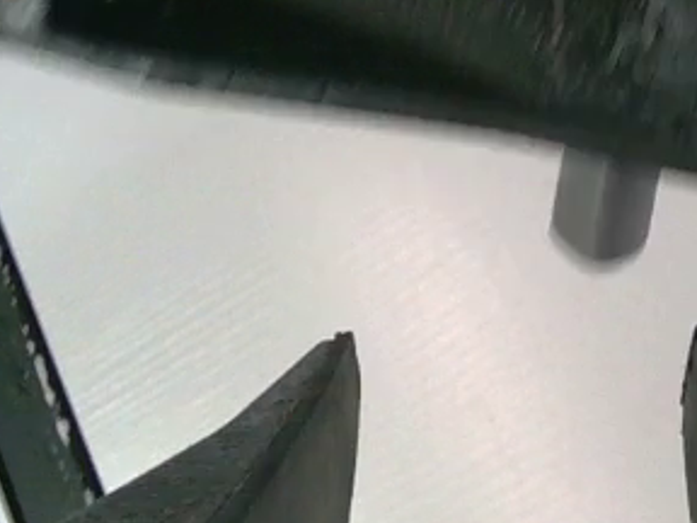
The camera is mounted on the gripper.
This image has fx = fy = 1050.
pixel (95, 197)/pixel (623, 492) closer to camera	pixel (623, 492)
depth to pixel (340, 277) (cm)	38.2
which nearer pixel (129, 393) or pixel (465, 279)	pixel (465, 279)
